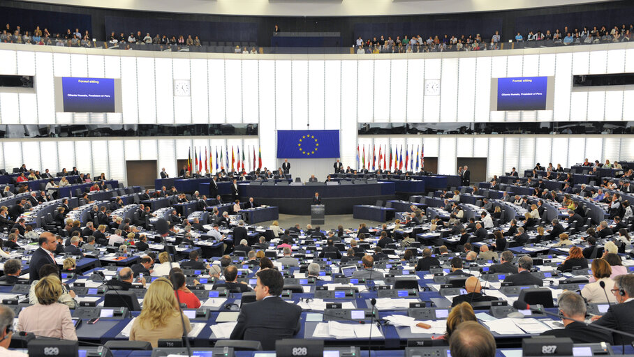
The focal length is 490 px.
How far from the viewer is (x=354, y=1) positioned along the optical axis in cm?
3691

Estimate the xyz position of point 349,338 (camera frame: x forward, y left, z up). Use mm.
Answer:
(5441, -359, -1774)

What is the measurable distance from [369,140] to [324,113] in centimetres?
385

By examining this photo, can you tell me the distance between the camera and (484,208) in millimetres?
20578

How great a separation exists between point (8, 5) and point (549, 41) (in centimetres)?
3592

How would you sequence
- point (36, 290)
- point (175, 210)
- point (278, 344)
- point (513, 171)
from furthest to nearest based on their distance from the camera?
point (513, 171) > point (175, 210) > point (36, 290) > point (278, 344)

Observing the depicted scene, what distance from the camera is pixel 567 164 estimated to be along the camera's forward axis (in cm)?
3272

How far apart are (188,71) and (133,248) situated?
2290 centimetres

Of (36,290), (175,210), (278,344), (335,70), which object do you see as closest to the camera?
(278,344)

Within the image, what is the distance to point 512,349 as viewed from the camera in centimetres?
499

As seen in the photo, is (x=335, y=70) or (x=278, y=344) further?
(x=335, y=70)

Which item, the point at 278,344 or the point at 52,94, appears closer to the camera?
the point at 278,344

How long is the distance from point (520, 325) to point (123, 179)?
31636mm

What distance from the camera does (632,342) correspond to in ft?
15.6

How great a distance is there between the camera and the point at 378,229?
18.6 meters

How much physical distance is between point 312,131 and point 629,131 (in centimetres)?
2012

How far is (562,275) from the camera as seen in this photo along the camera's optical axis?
9172 mm

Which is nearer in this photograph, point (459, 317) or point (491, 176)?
point (459, 317)

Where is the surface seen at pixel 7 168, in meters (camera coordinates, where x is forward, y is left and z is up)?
(29.45, 18.56, 0.61)

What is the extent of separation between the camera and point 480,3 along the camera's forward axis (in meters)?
35.5

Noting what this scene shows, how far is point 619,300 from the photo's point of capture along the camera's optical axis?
5.46 m

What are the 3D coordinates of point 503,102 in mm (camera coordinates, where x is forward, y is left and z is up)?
(33188, -12564, 5115)

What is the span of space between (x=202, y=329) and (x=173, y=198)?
62.0 ft
